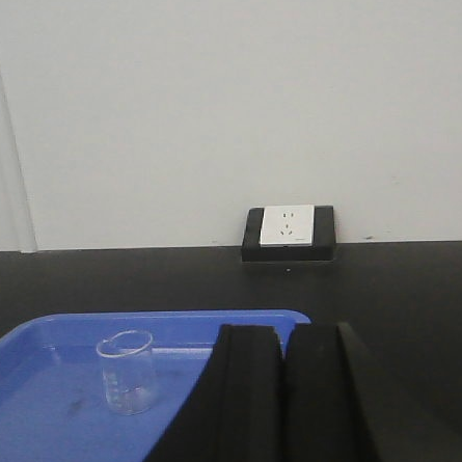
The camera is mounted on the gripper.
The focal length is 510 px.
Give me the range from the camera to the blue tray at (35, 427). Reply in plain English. It's 44.1 cm away.
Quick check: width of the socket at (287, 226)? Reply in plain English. Close to 8.4 cm.
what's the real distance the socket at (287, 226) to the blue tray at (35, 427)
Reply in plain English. The distance is about 48.1 cm.
